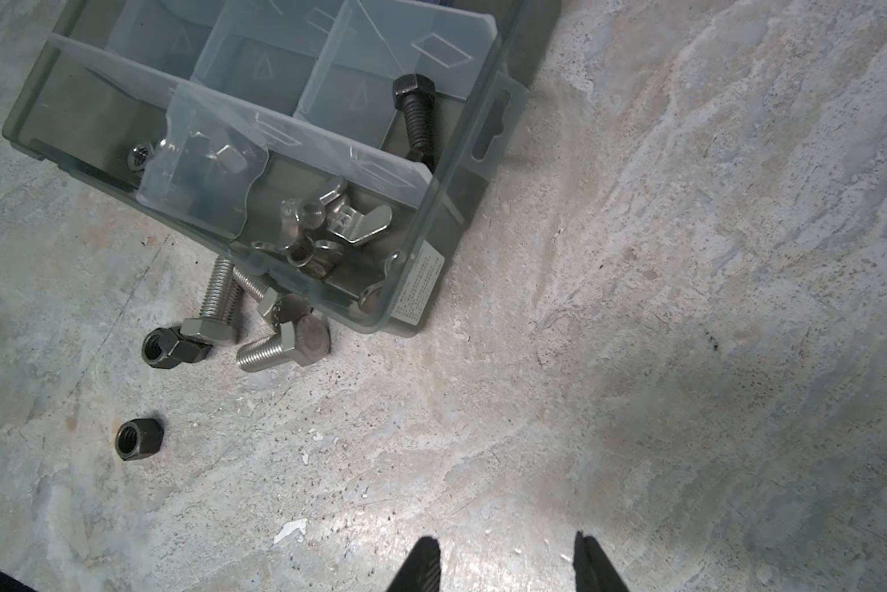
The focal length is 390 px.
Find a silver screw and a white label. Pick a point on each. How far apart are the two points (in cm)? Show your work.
Silver screw: at (299, 344), depth ≈ 19.7 cm
White label: at (414, 298), depth ≈ 18.0 cm
Difference in the image plane ≈ 6.6 cm
Depth difference = 19.7 - 18.0 = 1.7 cm
Straight-line distance = √(difference in the image plane² + depth difference²) = √(6.6² + 1.7²) = 6.8 cm
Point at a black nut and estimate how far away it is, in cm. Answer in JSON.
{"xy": [140, 436], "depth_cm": 22.5}
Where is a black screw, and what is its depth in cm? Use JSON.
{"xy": [414, 89], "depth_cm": 20.1}
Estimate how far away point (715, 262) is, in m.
0.18
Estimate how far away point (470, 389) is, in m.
0.19
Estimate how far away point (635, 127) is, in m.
0.20
